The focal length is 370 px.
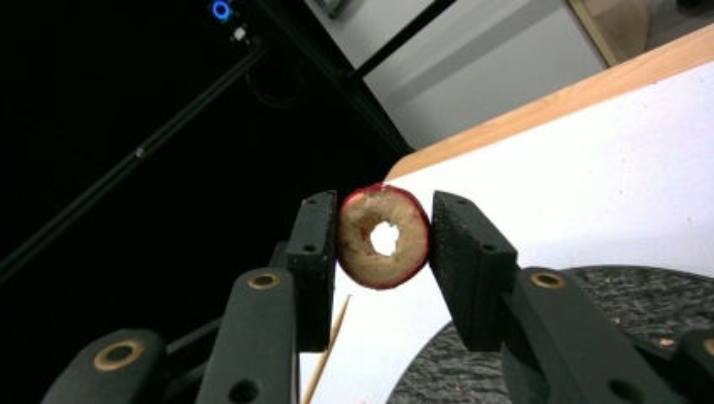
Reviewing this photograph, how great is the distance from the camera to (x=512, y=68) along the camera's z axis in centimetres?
139.6

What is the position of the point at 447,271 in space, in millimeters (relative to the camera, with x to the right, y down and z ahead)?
(23, 18, 93)

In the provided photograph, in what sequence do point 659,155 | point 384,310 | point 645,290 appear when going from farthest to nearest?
point 384,310 > point 659,155 > point 645,290

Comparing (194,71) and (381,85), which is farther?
(381,85)

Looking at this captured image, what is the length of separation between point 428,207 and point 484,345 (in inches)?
13.50

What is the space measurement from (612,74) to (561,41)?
43.10 inches

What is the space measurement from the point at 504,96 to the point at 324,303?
158.8 centimetres

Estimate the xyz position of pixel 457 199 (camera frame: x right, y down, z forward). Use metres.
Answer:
(0.027, -0.001, 0.098)

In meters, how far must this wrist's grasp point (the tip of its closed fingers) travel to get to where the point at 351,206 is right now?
0.012

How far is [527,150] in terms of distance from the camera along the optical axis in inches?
13.55

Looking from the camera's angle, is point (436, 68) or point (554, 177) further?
point (436, 68)

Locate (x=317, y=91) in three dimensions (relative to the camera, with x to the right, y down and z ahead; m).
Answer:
(-0.155, -0.441, 1.468)

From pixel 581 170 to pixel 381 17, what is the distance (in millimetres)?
1388

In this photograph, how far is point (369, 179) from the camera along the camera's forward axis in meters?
1.607

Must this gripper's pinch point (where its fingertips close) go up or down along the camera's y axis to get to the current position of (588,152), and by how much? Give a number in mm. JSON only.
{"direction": "up", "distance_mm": 45}

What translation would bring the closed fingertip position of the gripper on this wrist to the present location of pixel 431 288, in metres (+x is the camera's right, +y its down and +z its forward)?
(0.054, 0.066, 0.192)

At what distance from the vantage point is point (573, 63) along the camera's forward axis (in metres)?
1.287

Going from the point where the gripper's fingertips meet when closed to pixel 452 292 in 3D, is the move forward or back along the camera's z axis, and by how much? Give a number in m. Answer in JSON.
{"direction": "back", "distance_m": 0.023}

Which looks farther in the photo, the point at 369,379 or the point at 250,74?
the point at 250,74

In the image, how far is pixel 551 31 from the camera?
1.260m

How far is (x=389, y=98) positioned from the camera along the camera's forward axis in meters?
1.746

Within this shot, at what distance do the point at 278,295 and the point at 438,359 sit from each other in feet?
0.600

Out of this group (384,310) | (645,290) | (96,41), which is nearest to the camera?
(645,290)

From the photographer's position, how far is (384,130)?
1.530 meters

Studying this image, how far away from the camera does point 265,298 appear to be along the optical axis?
6.5 centimetres

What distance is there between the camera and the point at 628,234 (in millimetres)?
207

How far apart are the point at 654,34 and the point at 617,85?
5.449 ft
